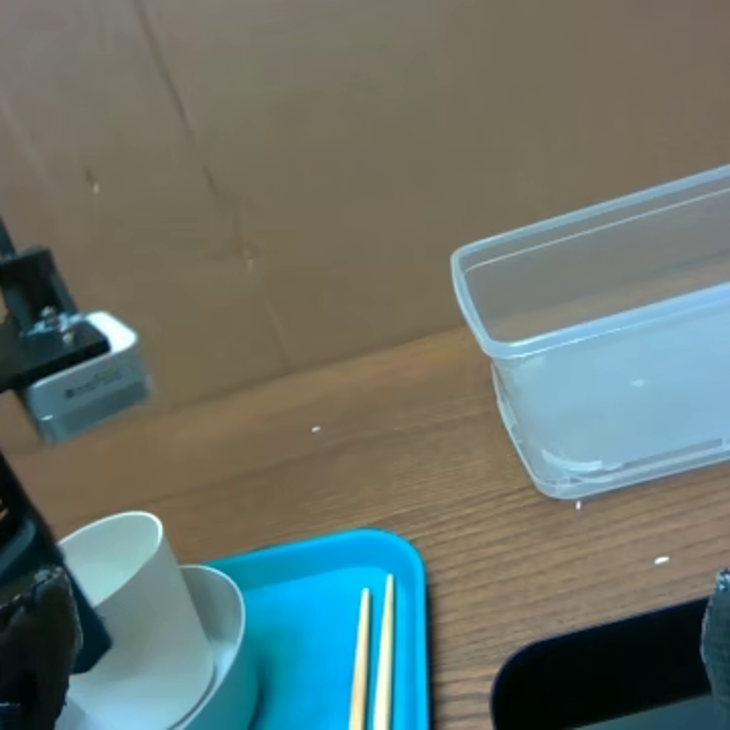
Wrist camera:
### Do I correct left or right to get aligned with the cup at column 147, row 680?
left

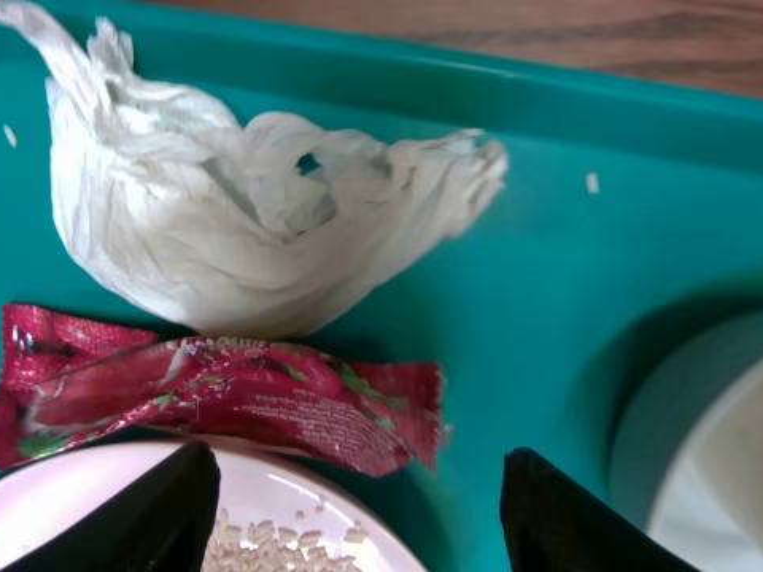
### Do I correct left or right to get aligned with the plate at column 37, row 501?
left

